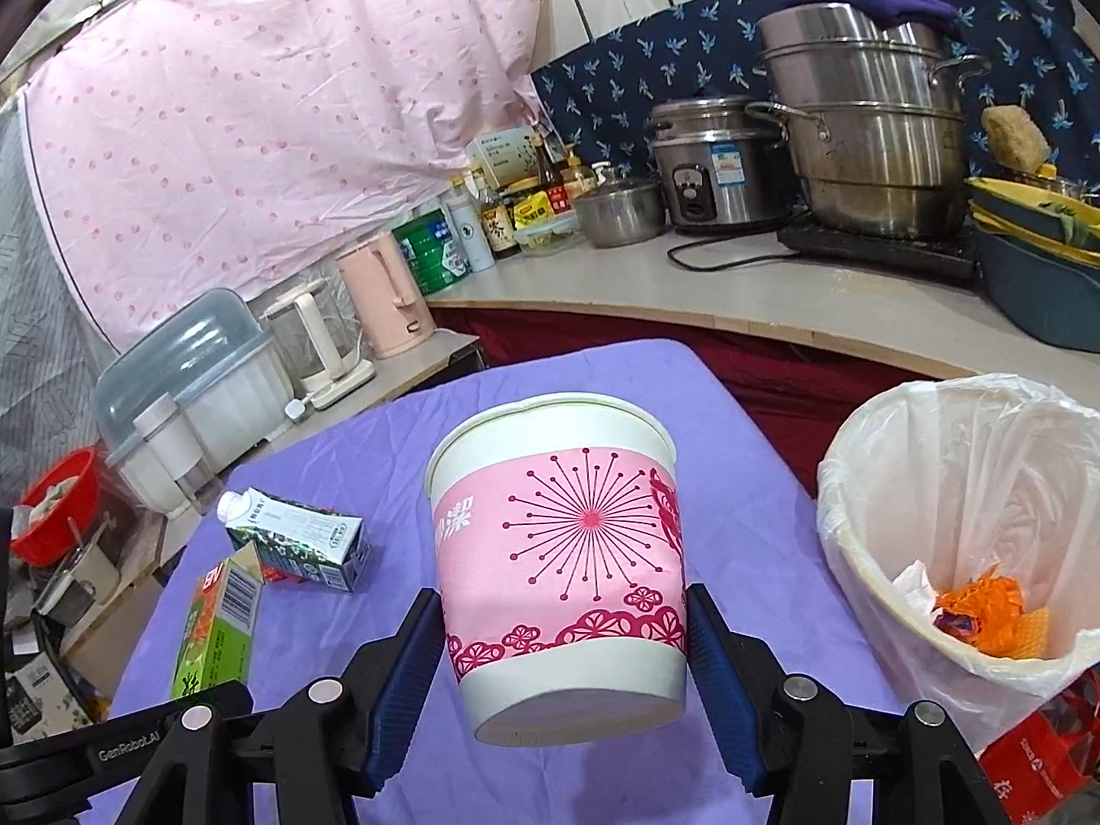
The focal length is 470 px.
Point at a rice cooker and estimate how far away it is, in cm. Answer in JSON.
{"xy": [722, 163], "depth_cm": 60.7}
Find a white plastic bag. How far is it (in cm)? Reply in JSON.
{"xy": [968, 475], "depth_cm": 28.5}
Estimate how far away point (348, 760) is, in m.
0.062
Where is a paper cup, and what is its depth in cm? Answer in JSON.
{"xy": [558, 540], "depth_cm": 10.7}
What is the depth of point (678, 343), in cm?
51.2
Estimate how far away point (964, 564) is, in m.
0.315
